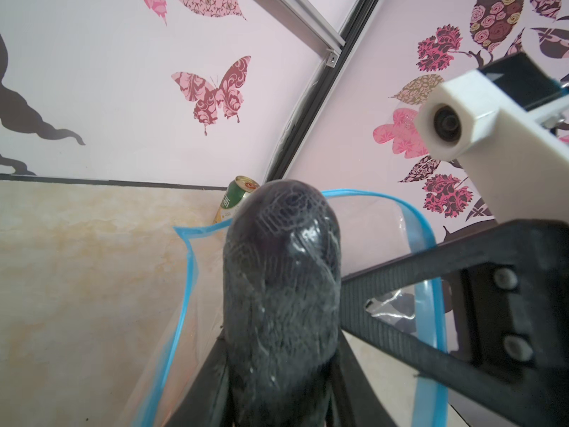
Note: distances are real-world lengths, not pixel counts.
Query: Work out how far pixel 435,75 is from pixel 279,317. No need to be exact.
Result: It's about 62 cm.
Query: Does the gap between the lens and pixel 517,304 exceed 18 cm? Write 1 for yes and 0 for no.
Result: 0
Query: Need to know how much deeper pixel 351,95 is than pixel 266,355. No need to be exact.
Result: Just about 56 cm.
